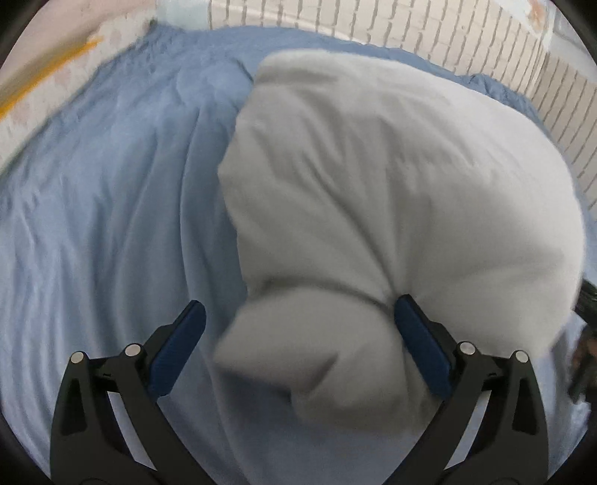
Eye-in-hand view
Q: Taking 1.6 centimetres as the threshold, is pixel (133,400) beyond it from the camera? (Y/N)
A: Y.
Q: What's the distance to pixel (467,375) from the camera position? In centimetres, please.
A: 5.1 centimetres.
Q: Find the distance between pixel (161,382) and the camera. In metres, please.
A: 0.060 metres.
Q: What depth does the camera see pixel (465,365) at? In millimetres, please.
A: 56 millimetres.
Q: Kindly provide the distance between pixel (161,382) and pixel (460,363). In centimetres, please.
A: 10.6 centimetres.
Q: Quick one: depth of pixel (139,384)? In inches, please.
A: 1.8 inches.
